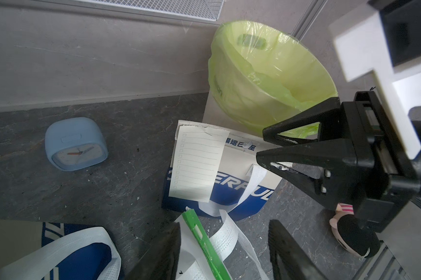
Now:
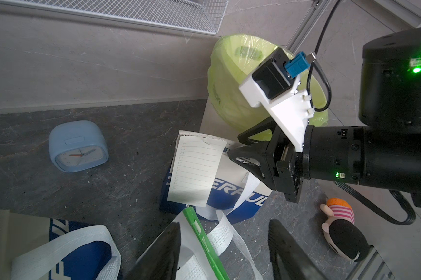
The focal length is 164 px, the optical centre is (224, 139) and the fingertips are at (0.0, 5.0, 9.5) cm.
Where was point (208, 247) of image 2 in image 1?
[211, 254]
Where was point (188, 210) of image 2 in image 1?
[188, 214]
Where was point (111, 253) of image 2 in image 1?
[111, 255]
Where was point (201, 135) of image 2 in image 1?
[202, 125]
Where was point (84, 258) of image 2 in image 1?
[83, 261]
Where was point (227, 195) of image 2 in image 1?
[231, 190]
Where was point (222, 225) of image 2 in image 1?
[226, 228]
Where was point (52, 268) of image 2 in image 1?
[45, 275]
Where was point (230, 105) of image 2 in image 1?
[232, 97]
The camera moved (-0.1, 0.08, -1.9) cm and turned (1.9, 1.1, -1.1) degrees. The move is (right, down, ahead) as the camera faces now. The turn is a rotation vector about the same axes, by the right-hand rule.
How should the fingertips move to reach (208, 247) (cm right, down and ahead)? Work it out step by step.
In image 1: (211, 254)
Lens distortion: small
Without the rotation = (211, 254) rotated by (-1.9, -1.1, 1.1) degrees = (205, 262)
Shift in y = 262 - 247 = 15 px
Pixels from centre = 262 - 139 = 123 px
Depth = (focal length * move down - pixels from centre * move ahead) / shift = (164 * 0.08 - 123 * (-1.9)) / 15 = (13.12 - (-233.7)) / 15 = 246.82 / 15 = 16.5 cm
Right of the camera: about -1.6 cm
Down from the camera: about 10.2 cm
From the fingertips = (right, down, depth) - fingertips = (-1.6, 10.2, 16.5) - (0.0, 5.0, 9.5) = (-1.6, 5.2, 7.0) cm
Between the fingers? no
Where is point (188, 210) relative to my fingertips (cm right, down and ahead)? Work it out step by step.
In image 1: (188, 214)
Lens distortion: small
Without the rotation = (188, 214) rotated by (-1.9, -1.1, 1.1) degrees = (183, 220)
Shift in y = 220 - 210 = 10 px
Pixels from centre = 220 - 139 = 81 px
Depth = (focal length * move down - pixels from centre * move ahead) / shift = (164 * 0.08 - 81 * (-1.9)) / 10 = (13.12 - (-153.9)) / 10 = 167.02 / 10 = 16.7 cm
Right of the camera: about -3.6 cm
Down from the camera: about 6.8 cm
From the fingertips = (right, down, depth) - fingertips = (-3.6, 6.8, 16.7) - (0.0, 5.0, 9.5) = (-3.6, 1.8, 7.2) cm
Between the fingers? no
